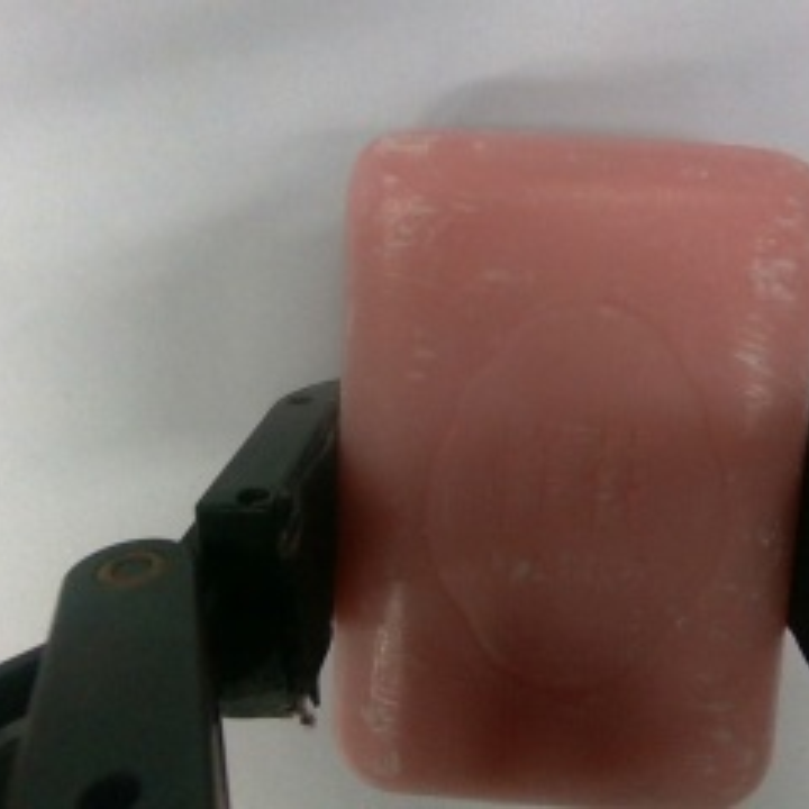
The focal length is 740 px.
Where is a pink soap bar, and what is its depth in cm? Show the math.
Location: (584, 271)
Endpoints: (343, 458), (797, 482)
Span in the image = √((797 − 343)² + (482 − 458)²) = 455 px
Physical span ≈ 4.9 cm
Depth = focal length × physical span ÷ span in the image = 740 × 4.9 ÷ 455 = 8.0 cm
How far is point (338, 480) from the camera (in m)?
0.082
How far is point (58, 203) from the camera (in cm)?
10.5
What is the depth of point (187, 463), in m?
0.111
